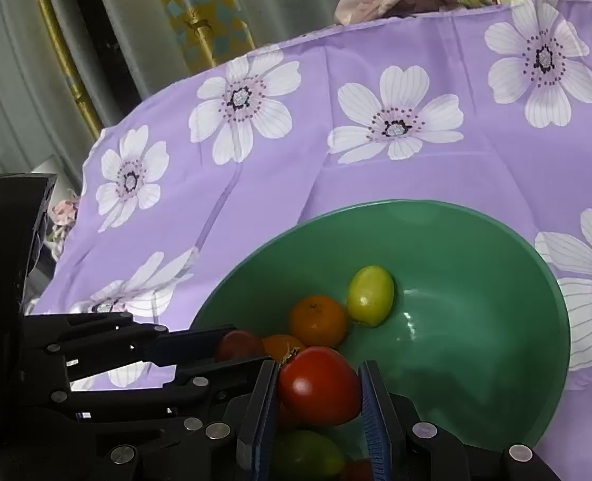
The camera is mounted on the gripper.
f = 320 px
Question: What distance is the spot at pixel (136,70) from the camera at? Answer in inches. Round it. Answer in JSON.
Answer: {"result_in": 36}

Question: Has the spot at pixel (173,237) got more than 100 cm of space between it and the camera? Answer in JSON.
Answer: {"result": false}

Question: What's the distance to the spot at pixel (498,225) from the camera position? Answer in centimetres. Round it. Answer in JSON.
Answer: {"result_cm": 16}

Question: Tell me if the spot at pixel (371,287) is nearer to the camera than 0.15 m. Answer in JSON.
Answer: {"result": false}

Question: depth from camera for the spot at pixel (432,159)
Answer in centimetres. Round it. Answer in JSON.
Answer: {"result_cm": 41}

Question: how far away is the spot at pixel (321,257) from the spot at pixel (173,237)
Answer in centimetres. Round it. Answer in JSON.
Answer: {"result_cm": 33}

